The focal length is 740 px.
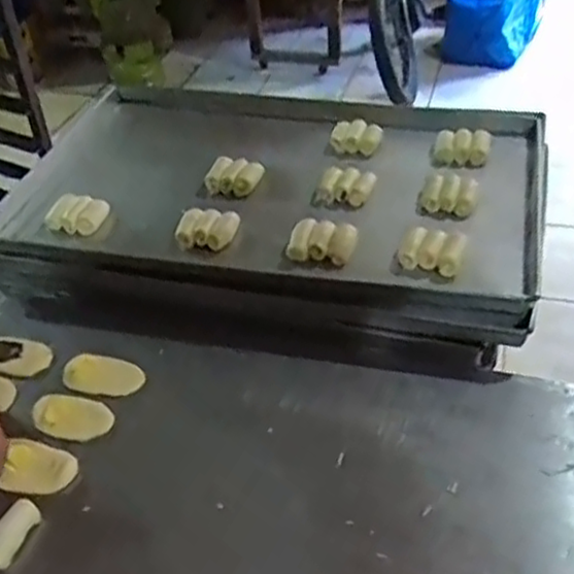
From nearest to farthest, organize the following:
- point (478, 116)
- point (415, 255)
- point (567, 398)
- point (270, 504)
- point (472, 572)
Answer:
point (472, 572)
point (270, 504)
point (567, 398)
point (415, 255)
point (478, 116)

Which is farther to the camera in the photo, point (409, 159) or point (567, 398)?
point (409, 159)

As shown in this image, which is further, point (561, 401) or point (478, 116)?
point (478, 116)

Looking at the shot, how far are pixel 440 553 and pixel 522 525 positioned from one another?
8.3 cm

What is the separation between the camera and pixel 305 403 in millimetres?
774

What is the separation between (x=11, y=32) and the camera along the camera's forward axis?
1.64 m

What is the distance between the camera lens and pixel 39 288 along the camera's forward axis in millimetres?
1004

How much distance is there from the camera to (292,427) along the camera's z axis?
761 millimetres

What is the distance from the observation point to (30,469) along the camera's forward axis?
0.73 meters

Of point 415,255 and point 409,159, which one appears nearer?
point 415,255

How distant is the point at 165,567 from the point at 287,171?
2.398ft

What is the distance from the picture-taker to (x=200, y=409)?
79.0cm

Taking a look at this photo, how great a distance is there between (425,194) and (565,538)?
495 mm

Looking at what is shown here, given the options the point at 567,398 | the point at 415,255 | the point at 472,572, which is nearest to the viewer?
the point at 472,572

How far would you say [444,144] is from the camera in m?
1.08

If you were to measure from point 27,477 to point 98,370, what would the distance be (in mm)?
148

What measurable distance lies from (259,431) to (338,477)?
3.92 inches

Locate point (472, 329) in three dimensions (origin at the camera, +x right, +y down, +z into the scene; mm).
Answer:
(206, 47, 822)

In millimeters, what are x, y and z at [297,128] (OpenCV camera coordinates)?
(16, -251, 1176)

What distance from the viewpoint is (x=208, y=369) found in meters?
0.83

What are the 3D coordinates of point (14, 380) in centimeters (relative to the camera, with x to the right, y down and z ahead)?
(-31.5, 10.9, 84.4)

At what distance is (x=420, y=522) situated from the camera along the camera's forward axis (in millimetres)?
671

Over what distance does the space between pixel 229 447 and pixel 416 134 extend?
580 mm
